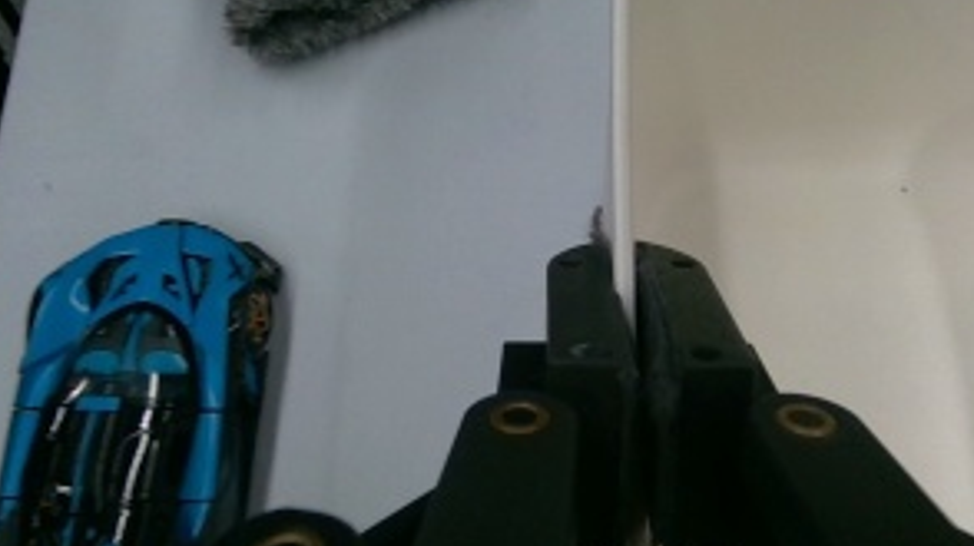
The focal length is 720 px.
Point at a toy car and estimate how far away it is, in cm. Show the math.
Pixel: (130, 451)
Edge pixels: (16, 418), (247, 477)
Span in the image = √((247 − 16)² + (477 − 418)²) = 238 px
Physical span ≈ 6.8 cm
Distance from the camera = focal length × physical span ÷ span in the image = 720 × 6.8 ÷ 238 = 20.6 cm
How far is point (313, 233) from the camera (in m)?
0.250
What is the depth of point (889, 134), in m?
0.241
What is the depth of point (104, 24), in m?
0.279
